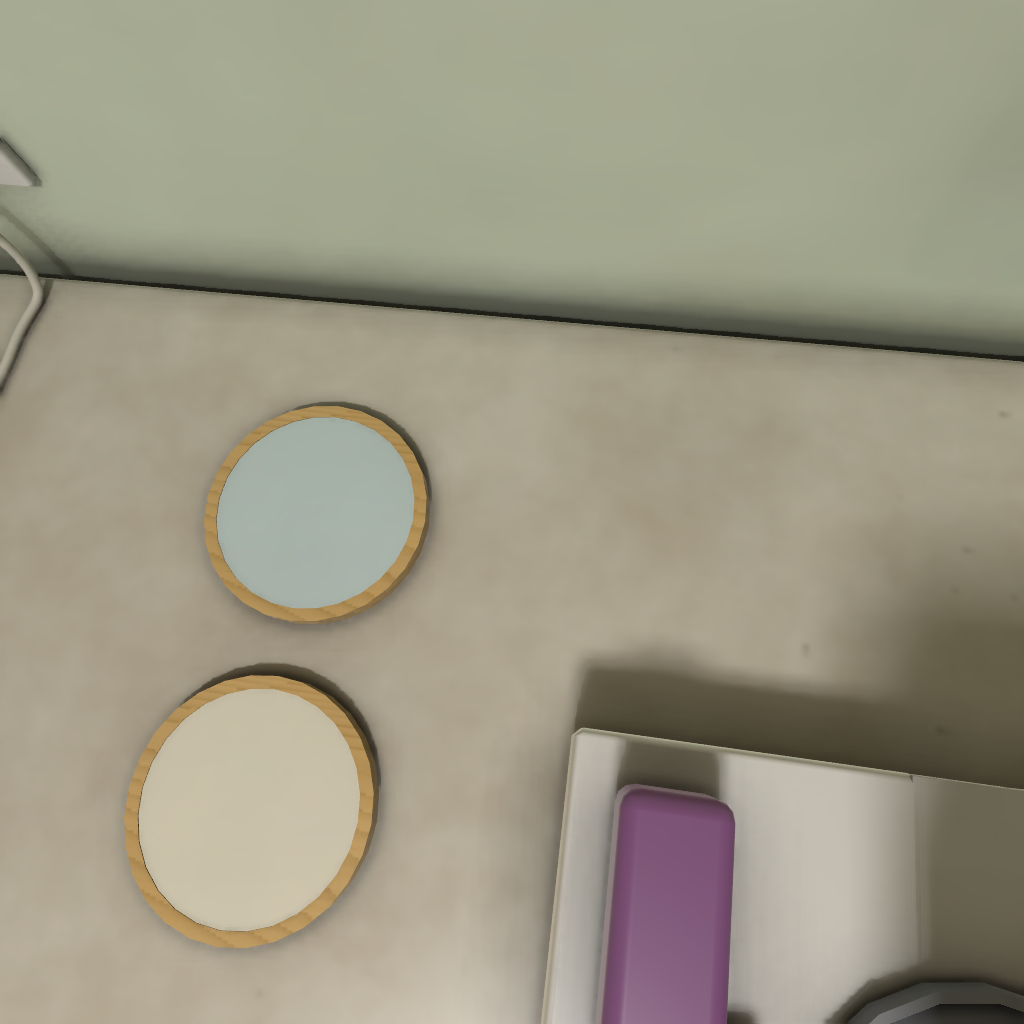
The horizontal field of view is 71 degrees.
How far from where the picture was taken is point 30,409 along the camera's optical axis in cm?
45.9

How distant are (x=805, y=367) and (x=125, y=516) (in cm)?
42.0

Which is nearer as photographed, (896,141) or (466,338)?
(896,141)

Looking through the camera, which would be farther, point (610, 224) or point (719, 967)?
point (610, 224)

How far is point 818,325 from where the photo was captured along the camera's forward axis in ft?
1.48

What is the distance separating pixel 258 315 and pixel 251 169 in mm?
104

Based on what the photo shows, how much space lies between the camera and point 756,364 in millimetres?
437

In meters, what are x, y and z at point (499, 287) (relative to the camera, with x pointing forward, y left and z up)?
(0.457, 0.008, 0.143)

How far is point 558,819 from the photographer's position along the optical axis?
36.9 cm

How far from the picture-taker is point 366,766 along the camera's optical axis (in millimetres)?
371

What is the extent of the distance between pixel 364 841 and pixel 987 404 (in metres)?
0.42

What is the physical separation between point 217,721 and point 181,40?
32.4 cm

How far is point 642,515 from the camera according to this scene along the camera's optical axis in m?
0.41

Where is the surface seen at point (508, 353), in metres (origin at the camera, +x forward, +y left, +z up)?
(0.450, 0.002, 0.099)

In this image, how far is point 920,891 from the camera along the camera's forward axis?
0.975ft

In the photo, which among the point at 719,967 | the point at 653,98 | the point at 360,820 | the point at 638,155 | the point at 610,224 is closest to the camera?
the point at 719,967

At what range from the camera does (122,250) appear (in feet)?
1.56

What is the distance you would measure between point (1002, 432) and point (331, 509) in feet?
1.28

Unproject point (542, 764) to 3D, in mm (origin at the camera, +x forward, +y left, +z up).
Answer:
(377, -16, -132)

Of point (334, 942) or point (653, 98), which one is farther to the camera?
point (334, 942)

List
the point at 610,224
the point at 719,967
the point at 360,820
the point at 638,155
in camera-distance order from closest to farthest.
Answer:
the point at 719,967 < the point at 638,155 < the point at 360,820 < the point at 610,224

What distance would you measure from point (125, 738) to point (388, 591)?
0.536 feet

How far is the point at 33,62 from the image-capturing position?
1.101ft
